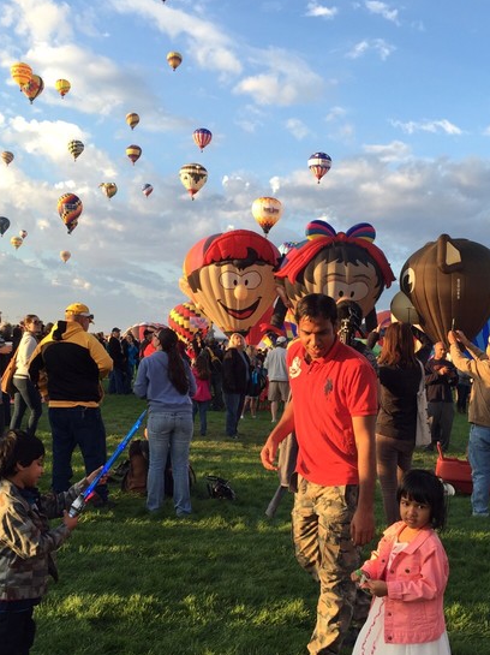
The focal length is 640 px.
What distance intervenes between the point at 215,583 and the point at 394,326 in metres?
3.06

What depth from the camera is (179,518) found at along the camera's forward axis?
7.22 m

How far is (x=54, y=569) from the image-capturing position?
11.0 feet

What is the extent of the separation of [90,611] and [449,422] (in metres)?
9.58

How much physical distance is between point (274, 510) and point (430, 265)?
408 inches

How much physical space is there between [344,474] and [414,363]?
3.11 m

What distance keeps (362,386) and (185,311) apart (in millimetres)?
30228

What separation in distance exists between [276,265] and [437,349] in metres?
7.95

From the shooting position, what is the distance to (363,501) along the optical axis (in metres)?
3.52

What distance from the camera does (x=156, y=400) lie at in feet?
24.0

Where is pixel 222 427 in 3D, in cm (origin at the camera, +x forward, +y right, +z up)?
(1548, -54, -242)

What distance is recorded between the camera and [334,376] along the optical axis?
3.73 metres

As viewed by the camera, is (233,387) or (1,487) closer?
(1,487)

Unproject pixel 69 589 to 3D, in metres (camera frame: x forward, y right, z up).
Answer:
(4.96, -1.39, -2.06)

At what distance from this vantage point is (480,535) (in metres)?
6.99

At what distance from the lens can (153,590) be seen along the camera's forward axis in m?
5.03

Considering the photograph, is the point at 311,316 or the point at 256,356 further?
the point at 256,356

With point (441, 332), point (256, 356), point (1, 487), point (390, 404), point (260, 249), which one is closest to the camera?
point (1, 487)

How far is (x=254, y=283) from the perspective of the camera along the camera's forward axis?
19880 mm

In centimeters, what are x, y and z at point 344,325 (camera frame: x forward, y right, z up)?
(528, 81, 2)

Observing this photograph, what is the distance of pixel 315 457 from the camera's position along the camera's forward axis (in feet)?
12.5

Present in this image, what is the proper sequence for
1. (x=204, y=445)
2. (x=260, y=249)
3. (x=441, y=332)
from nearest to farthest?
(x=204, y=445) → (x=441, y=332) → (x=260, y=249)
